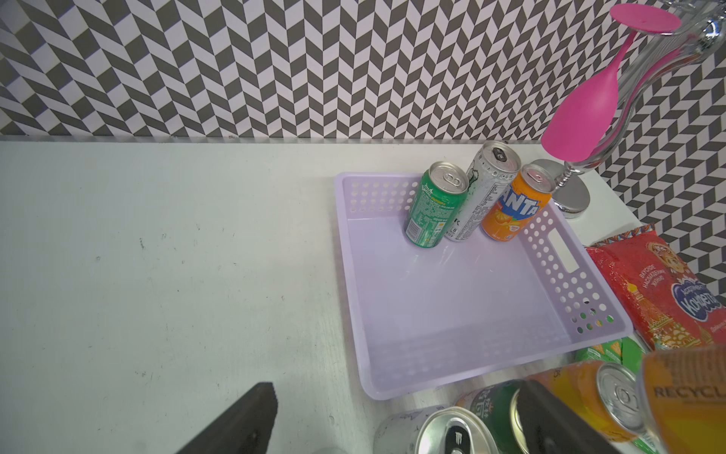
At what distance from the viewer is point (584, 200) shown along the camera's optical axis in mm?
543

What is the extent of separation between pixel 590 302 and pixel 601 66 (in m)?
0.513

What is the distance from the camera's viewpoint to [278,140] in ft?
1.612

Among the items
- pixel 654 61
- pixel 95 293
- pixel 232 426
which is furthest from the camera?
pixel 654 61

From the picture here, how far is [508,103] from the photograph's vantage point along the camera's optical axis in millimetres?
564

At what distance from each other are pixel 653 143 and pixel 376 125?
0.647m

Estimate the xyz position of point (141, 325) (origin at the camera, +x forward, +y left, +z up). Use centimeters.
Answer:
(27.9, 26.6, -8.4)

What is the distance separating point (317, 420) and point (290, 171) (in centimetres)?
34.4

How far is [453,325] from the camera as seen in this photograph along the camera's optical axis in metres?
0.351

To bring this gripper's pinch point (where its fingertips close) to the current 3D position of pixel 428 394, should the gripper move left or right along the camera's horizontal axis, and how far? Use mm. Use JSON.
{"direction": "right", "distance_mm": 52}

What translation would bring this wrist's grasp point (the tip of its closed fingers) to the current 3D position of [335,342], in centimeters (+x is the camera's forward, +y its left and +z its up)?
(21.1, 5.7, -6.2)

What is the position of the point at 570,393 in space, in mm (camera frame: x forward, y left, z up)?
(252, -184, -139)

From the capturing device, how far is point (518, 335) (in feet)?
1.197

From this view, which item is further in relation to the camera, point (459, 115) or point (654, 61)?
point (459, 115)

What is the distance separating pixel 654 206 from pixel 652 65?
374 mm

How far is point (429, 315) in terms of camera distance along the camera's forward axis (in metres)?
0.352

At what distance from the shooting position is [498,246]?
446mm

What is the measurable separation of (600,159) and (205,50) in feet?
2.201

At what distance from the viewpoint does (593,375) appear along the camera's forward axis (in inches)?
9.40

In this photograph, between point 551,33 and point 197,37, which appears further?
point 551,33

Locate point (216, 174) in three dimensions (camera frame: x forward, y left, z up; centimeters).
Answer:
(39.7, 26.1, 9.9)

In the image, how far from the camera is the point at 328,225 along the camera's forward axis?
395mm

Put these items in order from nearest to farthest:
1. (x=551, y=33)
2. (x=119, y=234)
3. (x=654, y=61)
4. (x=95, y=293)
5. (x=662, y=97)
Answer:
(x=95, y=293)
(x=119, y=234)
(x=654, y=61)
(x=551, y=33)
(x=662, y=97)

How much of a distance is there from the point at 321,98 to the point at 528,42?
0.391 meters

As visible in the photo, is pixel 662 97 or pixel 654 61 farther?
pixel 662 97

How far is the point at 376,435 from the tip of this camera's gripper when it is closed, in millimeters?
215

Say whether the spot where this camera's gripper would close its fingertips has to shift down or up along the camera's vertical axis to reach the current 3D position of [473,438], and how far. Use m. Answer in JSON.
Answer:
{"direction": "down", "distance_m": 0.064}
